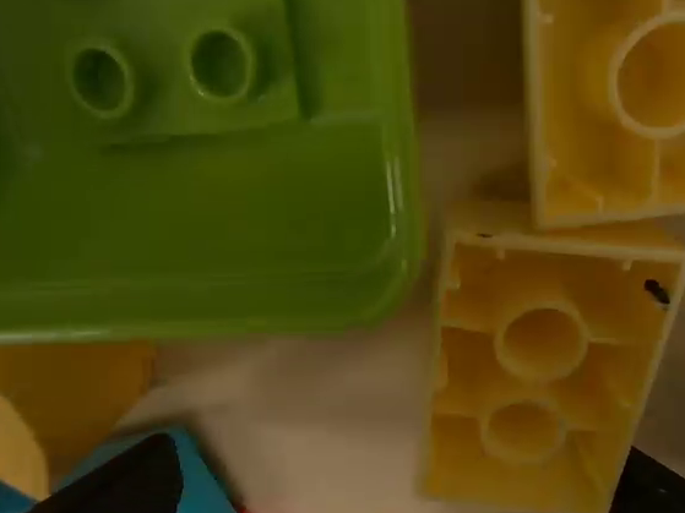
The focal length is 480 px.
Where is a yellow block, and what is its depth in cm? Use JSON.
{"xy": [543, 366], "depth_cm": 6.9}
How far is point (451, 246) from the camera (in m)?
0.064
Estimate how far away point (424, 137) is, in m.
0.080
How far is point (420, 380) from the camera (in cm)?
9.9
